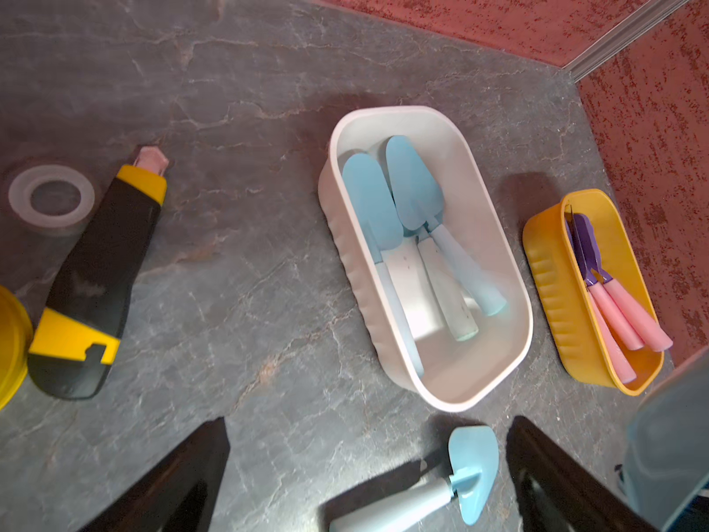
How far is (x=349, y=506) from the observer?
243mm

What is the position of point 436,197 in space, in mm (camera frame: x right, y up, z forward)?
(91, 71, 329)

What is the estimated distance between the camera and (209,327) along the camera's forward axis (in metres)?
0.23

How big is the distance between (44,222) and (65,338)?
0.238 ft

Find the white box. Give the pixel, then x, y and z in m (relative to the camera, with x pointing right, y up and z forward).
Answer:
[343,249], at (-0.009, 0.014, 0.263)

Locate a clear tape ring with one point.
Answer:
(18, 203)

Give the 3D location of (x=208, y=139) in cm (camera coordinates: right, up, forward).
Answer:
(-12.3, 10.0, 25.6)

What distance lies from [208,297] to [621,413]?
0.58 metres

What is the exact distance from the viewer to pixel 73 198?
0.21 metres

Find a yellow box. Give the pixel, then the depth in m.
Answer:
(546, 286), 0.388 m

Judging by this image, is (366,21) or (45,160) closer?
(45,160)

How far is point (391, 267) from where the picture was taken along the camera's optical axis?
0.30 m

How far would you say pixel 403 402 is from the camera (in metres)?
0.28

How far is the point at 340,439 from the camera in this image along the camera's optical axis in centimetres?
25.1

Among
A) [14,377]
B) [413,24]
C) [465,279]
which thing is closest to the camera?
[14,377]

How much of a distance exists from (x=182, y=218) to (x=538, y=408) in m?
0.43

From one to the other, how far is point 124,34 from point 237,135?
10.7 cm

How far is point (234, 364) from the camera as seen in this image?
0.23 meters

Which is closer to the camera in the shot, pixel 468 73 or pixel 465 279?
pixel 465 279

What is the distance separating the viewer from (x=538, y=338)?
390mm
